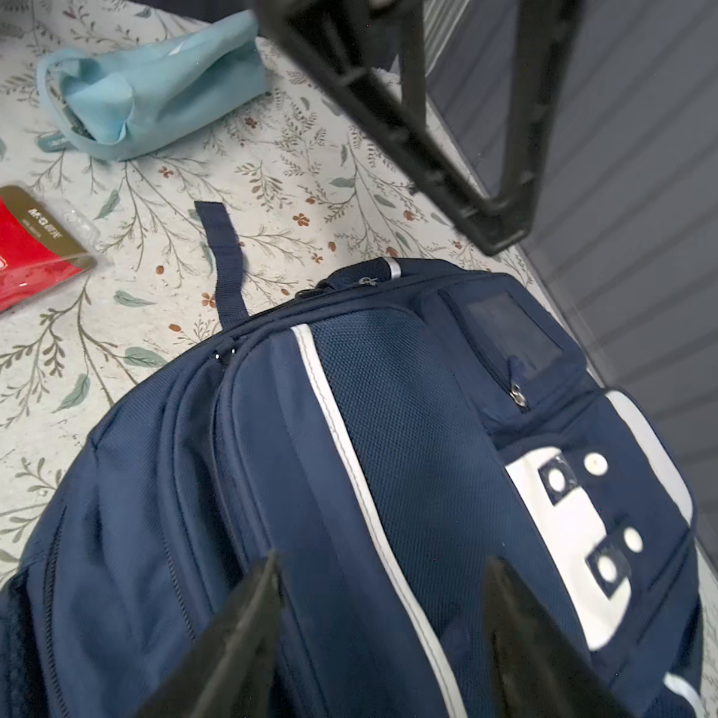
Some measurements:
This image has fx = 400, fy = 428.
the light-blue pouch lateral side vs the fingertips: left
required vertical fingertip shift to the light-blue pouch, wrist frame: up by 12.0 cm
the light-blue pouch distance along gripper axis: 30.0 cm
